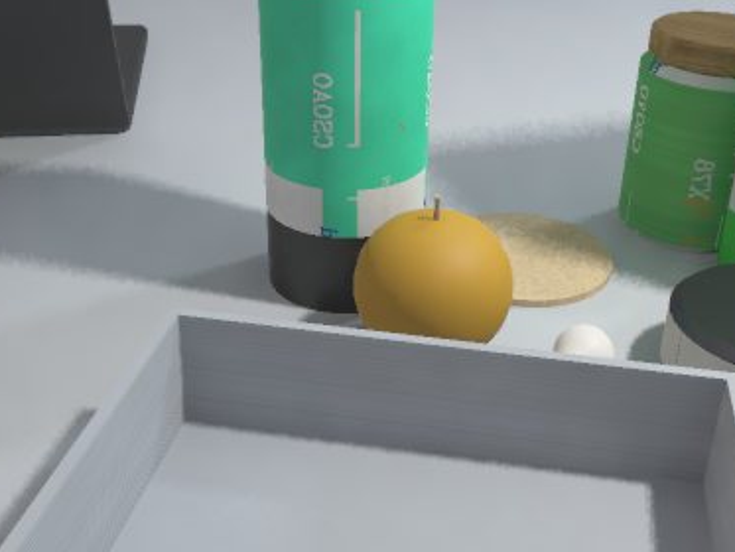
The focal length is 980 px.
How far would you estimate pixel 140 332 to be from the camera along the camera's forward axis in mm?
442

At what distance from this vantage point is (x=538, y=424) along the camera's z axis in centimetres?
35.5

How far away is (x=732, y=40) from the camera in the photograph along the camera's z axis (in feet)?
1.523

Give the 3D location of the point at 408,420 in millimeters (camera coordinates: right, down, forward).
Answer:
(16, 54, 366)

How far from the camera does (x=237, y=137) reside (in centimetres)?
63.9

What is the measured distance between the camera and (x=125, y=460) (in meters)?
0.329

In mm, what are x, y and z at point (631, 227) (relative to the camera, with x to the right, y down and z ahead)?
(143, -26, 523)

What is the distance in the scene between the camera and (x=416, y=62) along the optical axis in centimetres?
41.0

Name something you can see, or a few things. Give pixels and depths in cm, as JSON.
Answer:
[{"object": "jar", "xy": [688, 127], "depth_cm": 47.4}]

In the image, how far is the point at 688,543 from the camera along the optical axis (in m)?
0.329

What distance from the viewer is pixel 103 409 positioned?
1.032ft
